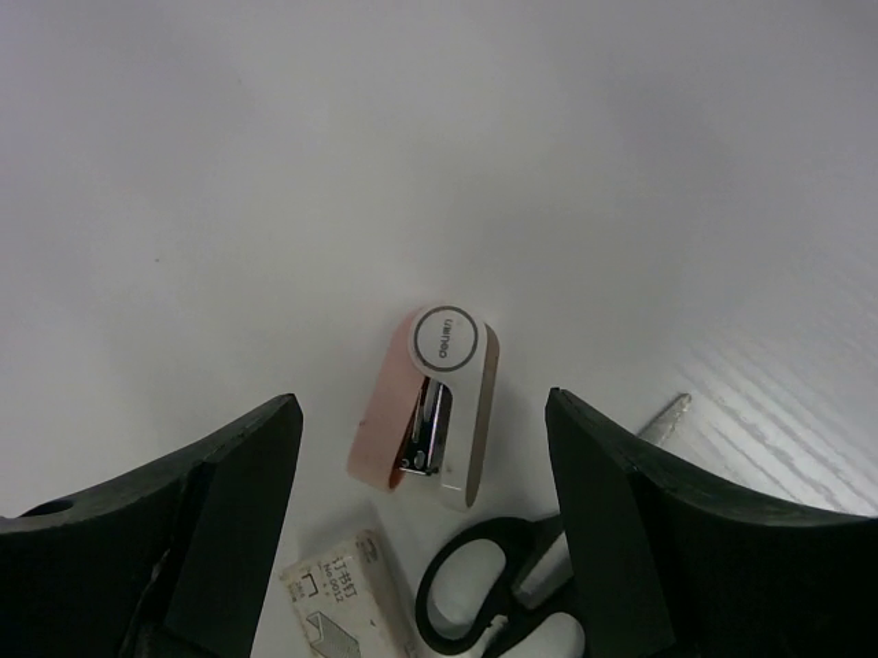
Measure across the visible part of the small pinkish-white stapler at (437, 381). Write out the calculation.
Physical size ≈ 5.6 cm
Opposite edges: (413, 472), (457, 308)
Size in the image = √((457 − 413)² + (472 − 308)²) = 170 px
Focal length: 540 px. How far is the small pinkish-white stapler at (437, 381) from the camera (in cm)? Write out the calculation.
Depth = focal length × physical size ÷ size in the image = 540 × 5.6 ÷ 170 = 17.8 cm
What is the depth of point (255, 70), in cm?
24.1
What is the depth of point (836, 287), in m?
0.17
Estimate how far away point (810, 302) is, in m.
0.17
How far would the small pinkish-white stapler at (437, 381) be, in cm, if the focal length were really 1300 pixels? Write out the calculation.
Depth = focal length × physical size ÷ size in the image = 1300 × 5.6 ÷ 170 = 42.8 cm
